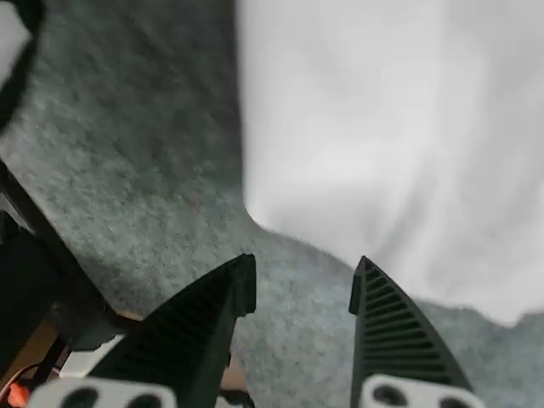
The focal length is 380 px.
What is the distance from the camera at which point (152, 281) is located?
18.0 cm

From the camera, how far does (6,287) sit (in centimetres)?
14.7

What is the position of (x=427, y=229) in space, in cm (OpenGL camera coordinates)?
(5.7, -1.0, -14.7)

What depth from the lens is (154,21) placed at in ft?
0.36

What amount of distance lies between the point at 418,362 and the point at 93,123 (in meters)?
0.12

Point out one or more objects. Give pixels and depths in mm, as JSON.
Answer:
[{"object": "white shirt", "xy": [382, 127], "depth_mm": 124}]

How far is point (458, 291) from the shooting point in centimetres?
16.6

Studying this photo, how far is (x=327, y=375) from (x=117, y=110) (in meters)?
0.17

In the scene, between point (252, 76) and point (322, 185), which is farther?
point (322, 185)

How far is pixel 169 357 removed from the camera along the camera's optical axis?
8.6 centimetres

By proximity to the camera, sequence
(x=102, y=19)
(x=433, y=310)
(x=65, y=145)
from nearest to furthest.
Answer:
(x=102, y=19) < (x=65, y=145) < (x=433, y=310)

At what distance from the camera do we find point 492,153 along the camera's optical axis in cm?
12.6

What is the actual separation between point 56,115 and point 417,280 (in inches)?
6.01

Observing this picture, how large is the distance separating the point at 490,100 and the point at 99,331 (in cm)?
20.5

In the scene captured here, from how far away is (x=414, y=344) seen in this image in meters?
0.09

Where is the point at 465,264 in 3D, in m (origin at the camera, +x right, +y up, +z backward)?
(0.075, -0.025, -0.157)

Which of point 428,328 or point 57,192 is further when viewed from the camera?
point 57,192

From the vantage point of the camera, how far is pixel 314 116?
0.404 feet
